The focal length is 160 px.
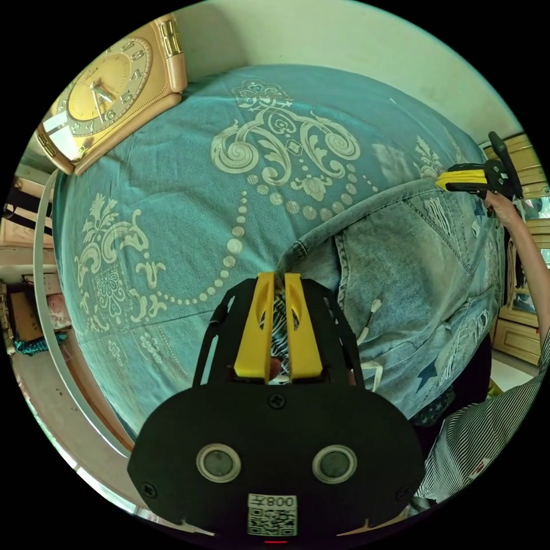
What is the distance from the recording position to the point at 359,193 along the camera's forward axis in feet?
0.734

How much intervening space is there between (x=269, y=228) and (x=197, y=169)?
155 mm

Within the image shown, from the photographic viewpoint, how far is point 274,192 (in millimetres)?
214

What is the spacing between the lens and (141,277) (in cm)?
20.8

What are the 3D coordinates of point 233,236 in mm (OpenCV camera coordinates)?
(-60, -60, 215)

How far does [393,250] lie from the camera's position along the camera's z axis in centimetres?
22.0

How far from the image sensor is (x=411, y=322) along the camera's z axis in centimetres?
22.6

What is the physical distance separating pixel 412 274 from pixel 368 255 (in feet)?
0.321

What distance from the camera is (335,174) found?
0.218m

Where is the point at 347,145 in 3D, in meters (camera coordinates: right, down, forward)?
(0.128, -0.242, 0.214)

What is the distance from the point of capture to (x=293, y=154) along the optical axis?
0.692 feet

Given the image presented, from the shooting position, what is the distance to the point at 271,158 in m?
0.209

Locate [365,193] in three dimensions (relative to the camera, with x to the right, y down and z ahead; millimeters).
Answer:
(149, -145, 224)

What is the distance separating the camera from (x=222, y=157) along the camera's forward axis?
20.3cm

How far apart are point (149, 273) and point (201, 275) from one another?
0.095 m

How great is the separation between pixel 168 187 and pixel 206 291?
0.182m

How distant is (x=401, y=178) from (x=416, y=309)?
257mm

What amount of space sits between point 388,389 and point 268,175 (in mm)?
439
